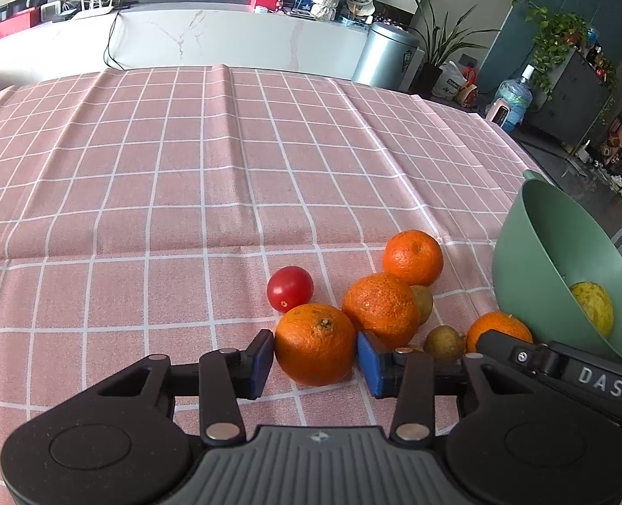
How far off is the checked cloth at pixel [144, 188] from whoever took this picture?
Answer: 22.3 cm
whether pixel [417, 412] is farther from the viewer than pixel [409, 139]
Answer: no
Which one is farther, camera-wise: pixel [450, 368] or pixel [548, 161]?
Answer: pixel [548, 161]
